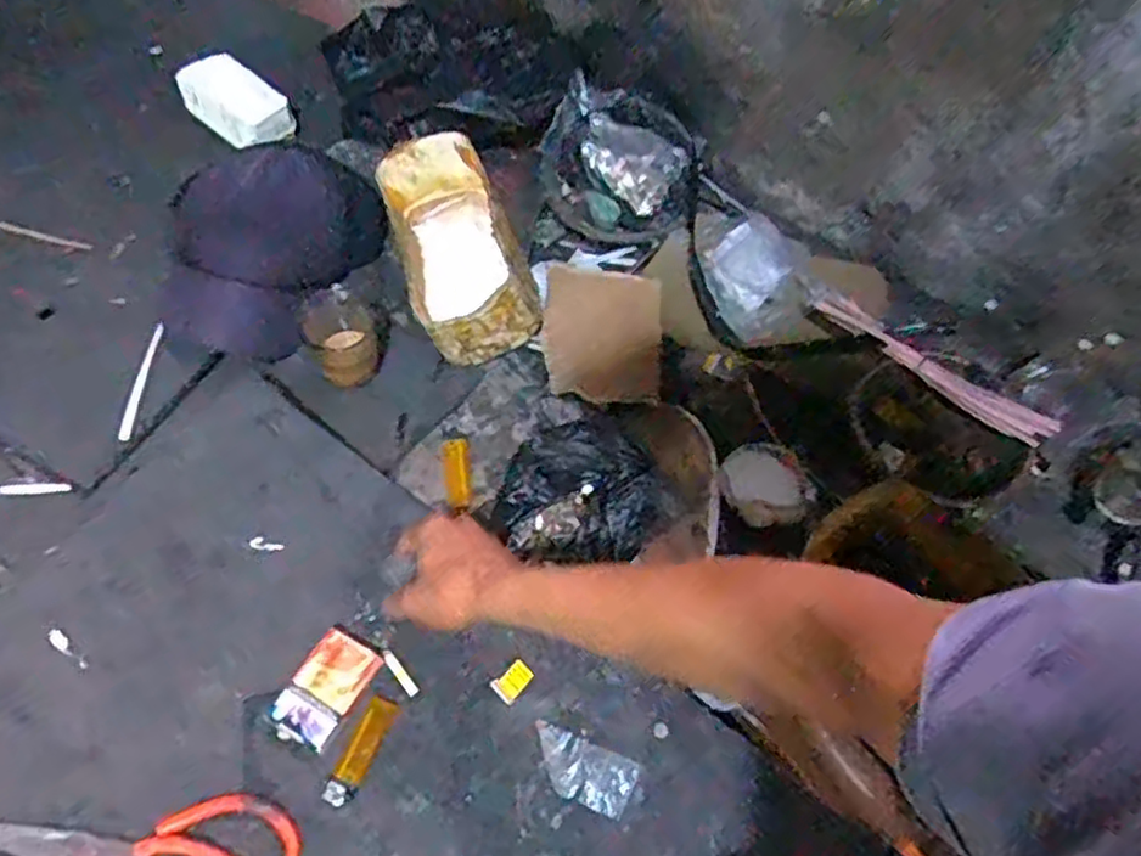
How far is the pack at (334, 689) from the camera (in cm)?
66.6
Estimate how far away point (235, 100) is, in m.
0.857
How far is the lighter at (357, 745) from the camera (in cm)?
65.1
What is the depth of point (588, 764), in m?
0.655
